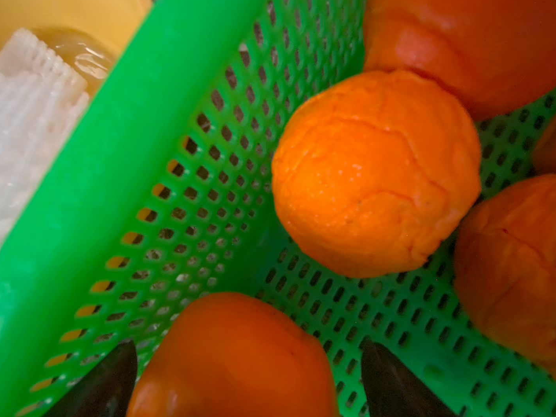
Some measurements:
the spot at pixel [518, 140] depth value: 13.9 cm
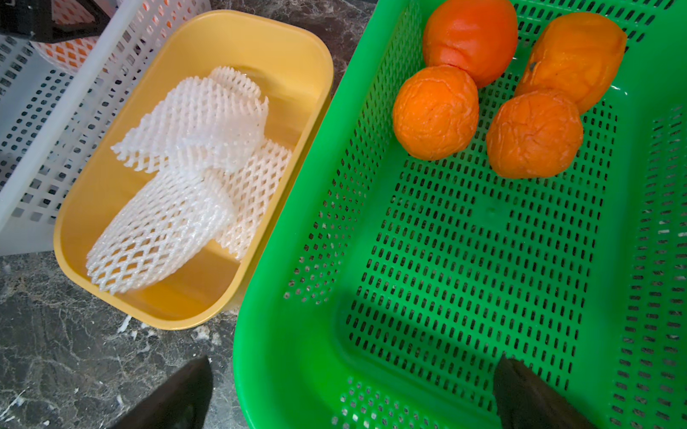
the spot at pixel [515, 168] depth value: 21.8 cm
